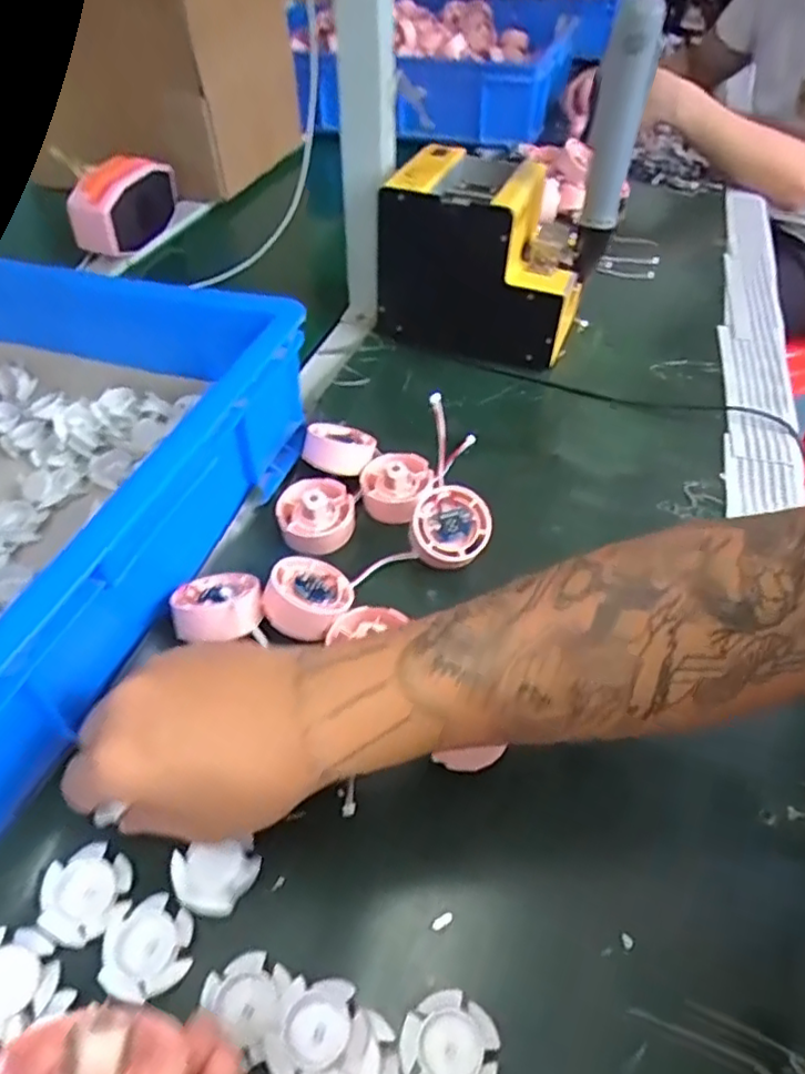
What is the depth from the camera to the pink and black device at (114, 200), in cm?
85.0
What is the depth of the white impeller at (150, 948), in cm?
31.5
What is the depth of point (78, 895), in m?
0.320
